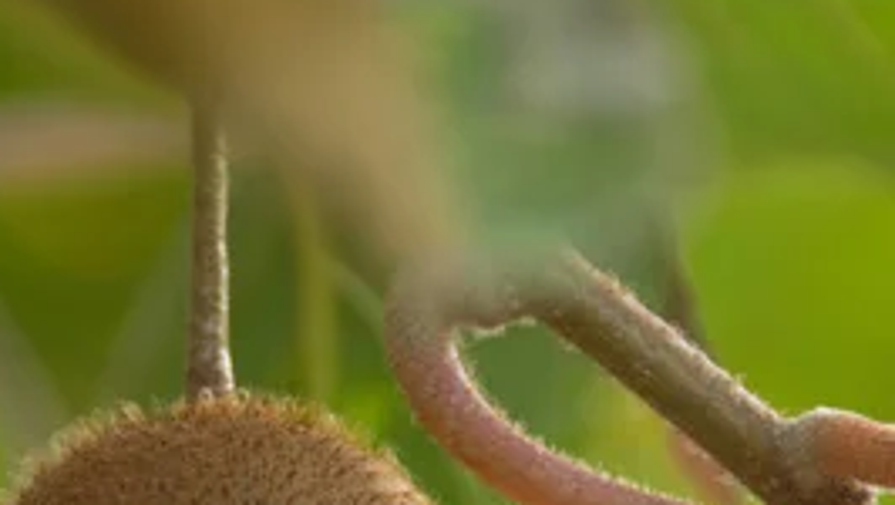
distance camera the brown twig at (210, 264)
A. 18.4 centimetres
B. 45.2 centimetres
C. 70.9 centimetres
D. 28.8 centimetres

B

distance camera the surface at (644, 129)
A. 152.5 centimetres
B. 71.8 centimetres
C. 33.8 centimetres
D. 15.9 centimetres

C

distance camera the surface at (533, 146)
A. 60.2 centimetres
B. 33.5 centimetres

B

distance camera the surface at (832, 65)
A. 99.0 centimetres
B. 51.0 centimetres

B

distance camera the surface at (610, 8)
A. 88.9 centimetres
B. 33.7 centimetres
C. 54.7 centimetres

B

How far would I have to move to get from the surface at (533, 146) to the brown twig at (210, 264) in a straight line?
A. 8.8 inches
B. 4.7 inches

B

